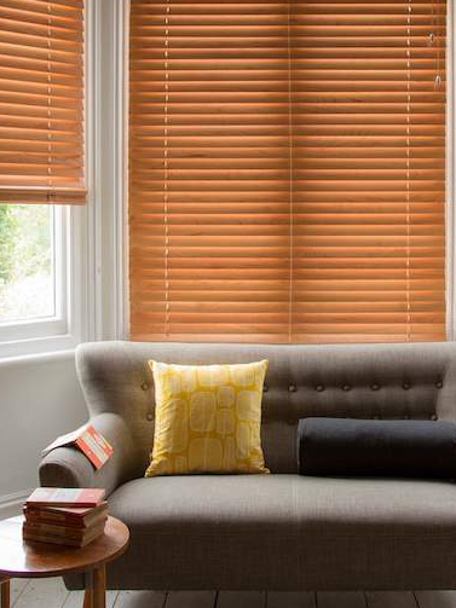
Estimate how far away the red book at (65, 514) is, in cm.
211.1
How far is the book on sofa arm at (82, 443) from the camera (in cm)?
252.7
